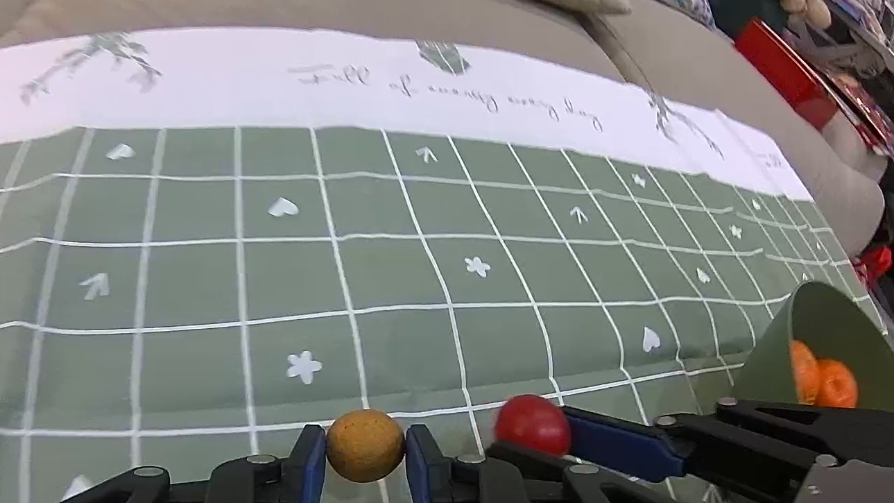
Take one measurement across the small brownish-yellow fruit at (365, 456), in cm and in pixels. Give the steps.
Real size: about 2.1 cm
Endpoints: (365, 409), (365, 483)
Size in the image = 483 - 409 = 74 px
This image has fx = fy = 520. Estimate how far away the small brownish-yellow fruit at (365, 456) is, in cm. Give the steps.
Distance = focal length * real size / size in the image = 520 * 2.1 / 74 = 14.8 cm
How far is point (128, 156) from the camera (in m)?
0.266
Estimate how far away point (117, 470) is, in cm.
17.2
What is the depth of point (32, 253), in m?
0.215
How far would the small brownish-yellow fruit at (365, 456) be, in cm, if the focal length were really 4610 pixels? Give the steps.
Distance = focal length * real size / size in the image = 4610 * 2.1 / 74 = 130.8 cm
